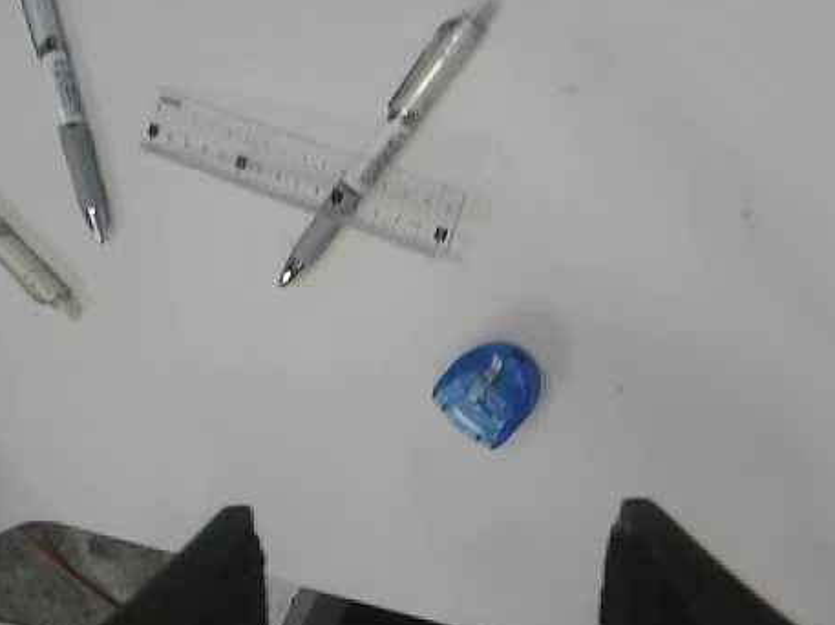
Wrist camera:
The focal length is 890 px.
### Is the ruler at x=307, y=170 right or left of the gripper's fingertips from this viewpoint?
Left

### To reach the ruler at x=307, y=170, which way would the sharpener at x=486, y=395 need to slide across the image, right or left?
Left

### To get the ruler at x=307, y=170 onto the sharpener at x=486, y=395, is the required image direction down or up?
Down

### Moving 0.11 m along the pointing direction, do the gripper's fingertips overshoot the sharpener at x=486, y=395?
Nope

